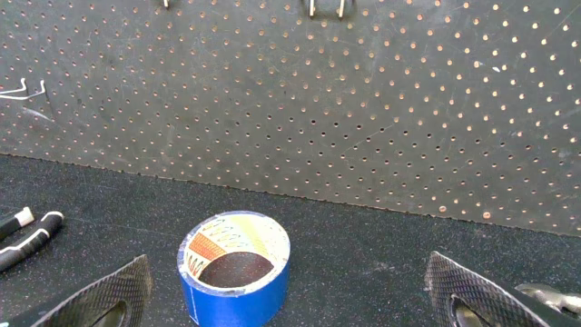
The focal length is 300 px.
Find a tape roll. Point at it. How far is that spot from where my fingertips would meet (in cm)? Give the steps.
Where the fingertips would meet: pixel (289, 257), depth ≈ 9.9 cm
Tape roll: pixel (234, 249), depth ≈ 29.1 cm
Ahead = object depth − fingertip depth = 29.1 − 9.9 = 19.2 cm
Right of the fingertips ≈ -5.4 cm
Down from the fingertips ≈ 5.1 cm
Straight-line distance = √(ahead² + right² + down²) = √(19.2² + (-5.4)² + 5.1²) = 20.6 cm
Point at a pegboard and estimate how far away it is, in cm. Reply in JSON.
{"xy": [398, 107], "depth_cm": 31.6}
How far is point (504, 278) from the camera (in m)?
0.288
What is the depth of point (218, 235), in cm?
26.8
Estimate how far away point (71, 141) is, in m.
0.414
